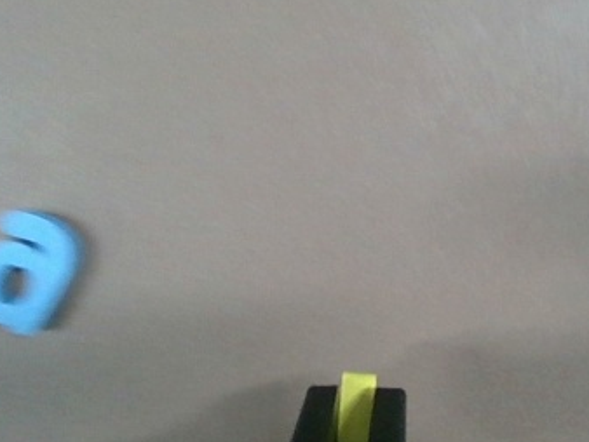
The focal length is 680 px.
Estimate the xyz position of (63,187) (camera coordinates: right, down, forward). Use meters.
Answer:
(-0.067, -0.010, 0.211)

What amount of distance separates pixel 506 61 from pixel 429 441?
119 mm

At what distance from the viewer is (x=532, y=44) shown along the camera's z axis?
19.7 cm

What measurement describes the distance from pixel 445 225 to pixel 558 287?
40mm

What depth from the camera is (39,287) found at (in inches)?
8.09

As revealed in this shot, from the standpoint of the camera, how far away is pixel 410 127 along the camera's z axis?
7.93 inches

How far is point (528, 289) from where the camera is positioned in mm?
201

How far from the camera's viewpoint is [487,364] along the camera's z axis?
203 millimetres

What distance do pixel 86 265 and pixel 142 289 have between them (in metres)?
0.018

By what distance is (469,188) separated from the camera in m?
0.201

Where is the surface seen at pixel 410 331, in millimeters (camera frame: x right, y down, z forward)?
(36, 34, 204)

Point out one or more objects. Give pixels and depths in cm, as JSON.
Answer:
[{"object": "thin yellow letter", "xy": [354, 439], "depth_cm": 15.0}]

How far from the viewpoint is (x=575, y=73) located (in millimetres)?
197

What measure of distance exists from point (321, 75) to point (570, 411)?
129 millimetres

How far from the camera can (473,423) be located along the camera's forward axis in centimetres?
20.4
